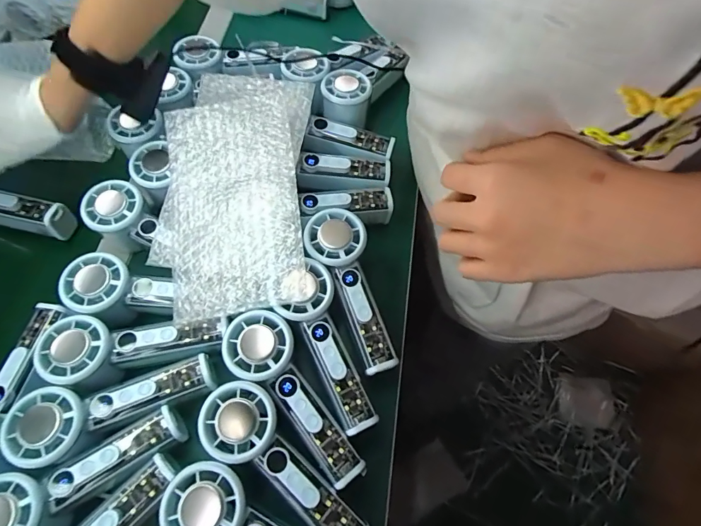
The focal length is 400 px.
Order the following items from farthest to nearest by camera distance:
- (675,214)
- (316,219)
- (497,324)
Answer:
(497,324)
(316,219)
(675,214)

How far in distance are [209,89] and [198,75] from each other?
66 millimetres

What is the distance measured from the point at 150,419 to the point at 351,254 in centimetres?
21.8

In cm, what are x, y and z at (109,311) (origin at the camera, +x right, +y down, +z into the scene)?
(-21.4, 4.3, 34.5)

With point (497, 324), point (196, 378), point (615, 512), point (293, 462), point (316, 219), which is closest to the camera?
point (293, 462)

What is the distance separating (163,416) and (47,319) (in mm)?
149

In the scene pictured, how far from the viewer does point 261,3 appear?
1.065 ft

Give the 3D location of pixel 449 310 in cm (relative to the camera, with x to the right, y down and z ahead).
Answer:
(12.2, 5.8, 50.9)

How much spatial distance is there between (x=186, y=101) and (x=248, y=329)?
293 mm

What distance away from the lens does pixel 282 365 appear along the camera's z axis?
323 mm

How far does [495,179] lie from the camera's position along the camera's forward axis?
22.4 centimetres

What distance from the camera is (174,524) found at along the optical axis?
269mm

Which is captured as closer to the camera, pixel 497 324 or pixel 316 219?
pixel 316 219

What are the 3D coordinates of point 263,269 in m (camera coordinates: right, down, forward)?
(-0.076, 0.005, 0.347)

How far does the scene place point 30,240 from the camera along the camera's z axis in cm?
47.9

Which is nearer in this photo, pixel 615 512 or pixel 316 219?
pixel 316 219

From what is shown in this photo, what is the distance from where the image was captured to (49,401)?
30.4cm

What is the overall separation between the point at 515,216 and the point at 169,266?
295mm

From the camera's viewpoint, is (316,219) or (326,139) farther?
(326,139)

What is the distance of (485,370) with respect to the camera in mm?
1106

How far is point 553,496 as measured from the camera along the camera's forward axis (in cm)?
97.1

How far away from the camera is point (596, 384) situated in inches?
42.06

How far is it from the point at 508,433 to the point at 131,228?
101.3cm
